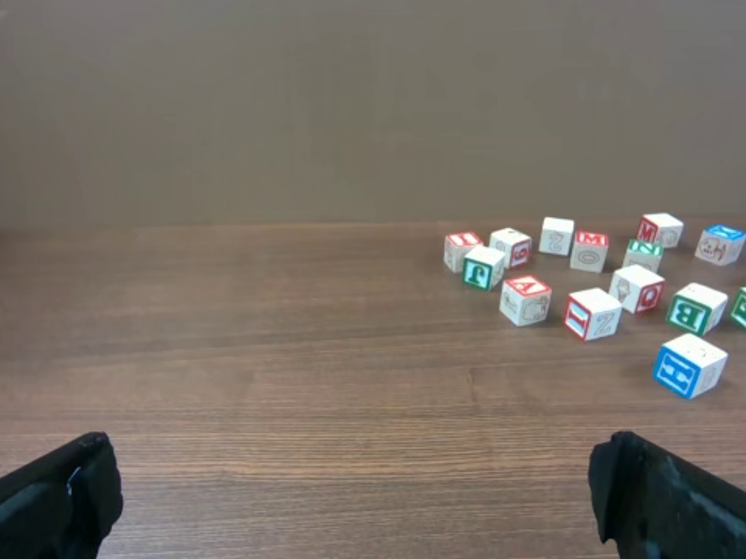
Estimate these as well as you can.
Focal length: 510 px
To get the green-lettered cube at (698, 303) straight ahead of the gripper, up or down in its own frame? down
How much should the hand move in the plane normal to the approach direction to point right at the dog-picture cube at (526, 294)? right 13.5 cm, down 12.1 cm
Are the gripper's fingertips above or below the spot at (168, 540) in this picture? above
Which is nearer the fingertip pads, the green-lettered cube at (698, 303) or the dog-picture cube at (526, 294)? dog-picture cube
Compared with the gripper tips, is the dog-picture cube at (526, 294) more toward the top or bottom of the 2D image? top
